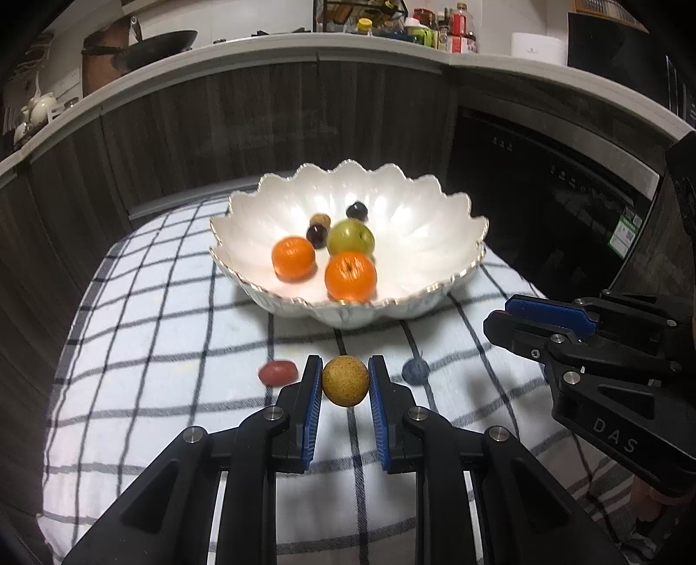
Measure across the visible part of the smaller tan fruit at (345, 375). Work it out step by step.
Physical size ≈ 2.3 cm
Edges: (345, 355), (345, 407)
Size in pixels = 407 - 355 = 52 px
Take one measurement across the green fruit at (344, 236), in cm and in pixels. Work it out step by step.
Physical size ≈ 4.5 cm
Edges: (328, 237), (373, 236)
Size in pixels = √((373 - 328)² + (237 - 236)²) = 45 px
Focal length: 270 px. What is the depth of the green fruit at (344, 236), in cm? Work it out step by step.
Depth = focal length · physical size / size in pixels = 270 · 4.5 / 45 = 27.0 cm
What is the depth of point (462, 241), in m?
0.257
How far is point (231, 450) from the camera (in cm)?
6.3
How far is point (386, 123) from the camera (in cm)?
62.6
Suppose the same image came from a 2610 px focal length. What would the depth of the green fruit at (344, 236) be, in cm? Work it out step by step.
Depth = focal length · physical size / size in pixels = 2610 · 4.5 / 45 = 261.0 cm
